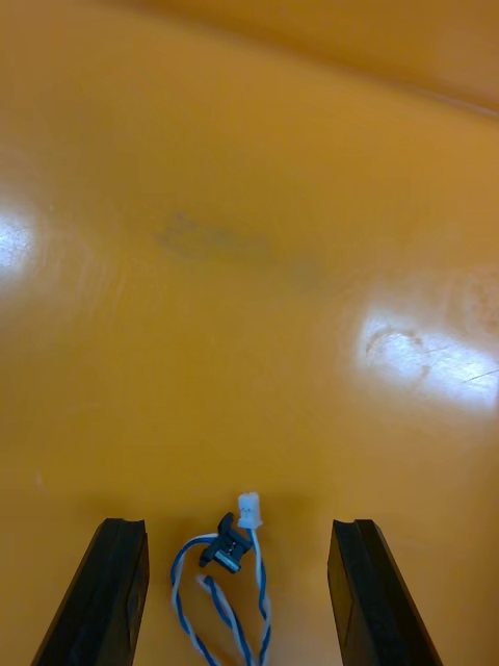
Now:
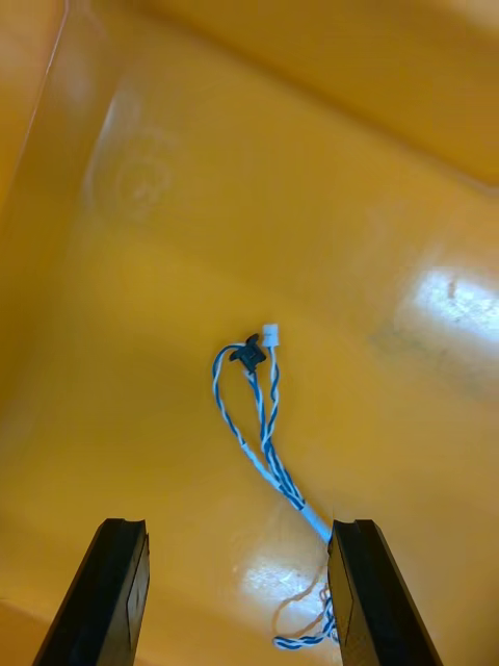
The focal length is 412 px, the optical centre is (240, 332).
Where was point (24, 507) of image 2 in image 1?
out of view
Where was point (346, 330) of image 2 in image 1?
[127, 234]
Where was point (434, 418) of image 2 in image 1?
[278, 333]
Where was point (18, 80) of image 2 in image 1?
out of view
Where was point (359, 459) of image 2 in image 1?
[191, 418]
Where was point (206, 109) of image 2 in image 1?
out of view
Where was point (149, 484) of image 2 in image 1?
out of view
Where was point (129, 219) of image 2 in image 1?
out of view
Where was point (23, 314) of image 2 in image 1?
out of view
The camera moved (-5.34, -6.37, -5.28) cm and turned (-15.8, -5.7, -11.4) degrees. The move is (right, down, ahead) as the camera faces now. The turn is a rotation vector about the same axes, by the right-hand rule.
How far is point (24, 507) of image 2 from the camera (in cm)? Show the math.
Match in image 1: out of view, so can't triangulate
Estimated depth ~ 18.8 cm
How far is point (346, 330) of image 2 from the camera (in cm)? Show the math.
Match in image 1: (127, 234)
Lens distortion: small
Without the rotation = (127, 234) rotated by (15.8, 5.7, 11.4) degrees = (195, 87)
Shift in y = 87 - 330 = -243 px
Pixels from centre = 87 - 332 = -245 px
Depth = (focal length * move down - pixels from centre * move ahead) / shift = (412 * (-6.37) - (-245) * (-5.28)) / (-243) = (-2624.44 - 1293.6) / (-243) = -3918.04 / (-243) = 16.1 cm
